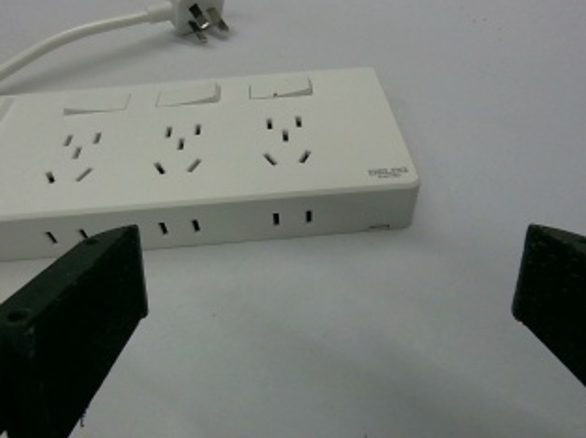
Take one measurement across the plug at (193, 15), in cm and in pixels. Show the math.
Physical span ≈ 3.4 cm
Endpoints: (171, 15), (221, 15)
Span in pixels = 221 - 171 = 50 px
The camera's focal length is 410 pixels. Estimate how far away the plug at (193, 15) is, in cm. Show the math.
Distance = focal length · physical span / span in pixels = 410 · 3.4 / 50 = 27.9 cm
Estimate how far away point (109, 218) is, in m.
0.152
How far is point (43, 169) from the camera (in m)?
0.164
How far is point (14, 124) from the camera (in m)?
0.185
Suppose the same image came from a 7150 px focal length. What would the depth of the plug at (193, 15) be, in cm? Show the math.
Distance = focal length · physical span / span in pixels = 7150 · 3.4 / 50 = 486.2 cm
